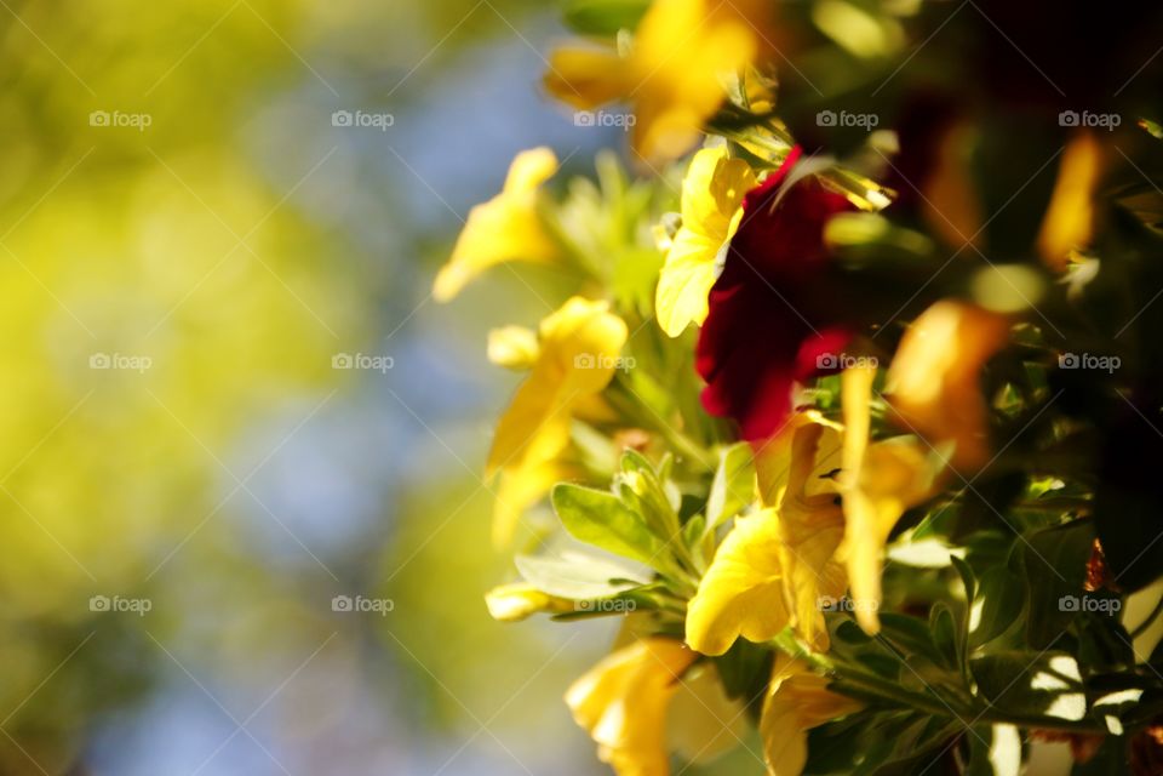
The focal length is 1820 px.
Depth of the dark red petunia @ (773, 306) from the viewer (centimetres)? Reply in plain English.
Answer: The camera is 18.7 centimetres from the dark red petunia @ (773, 306).
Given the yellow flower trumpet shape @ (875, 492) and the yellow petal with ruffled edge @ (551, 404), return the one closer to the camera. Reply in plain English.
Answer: The closer one is the yellow flower trumpet shape.
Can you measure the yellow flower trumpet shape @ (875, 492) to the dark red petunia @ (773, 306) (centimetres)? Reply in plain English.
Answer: Estimated: 2.4 centimetres.
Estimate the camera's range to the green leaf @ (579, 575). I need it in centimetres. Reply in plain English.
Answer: I'd estimate 22.7 centimetres.
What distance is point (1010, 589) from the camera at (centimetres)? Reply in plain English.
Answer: It's about 20.6 centimetres away.
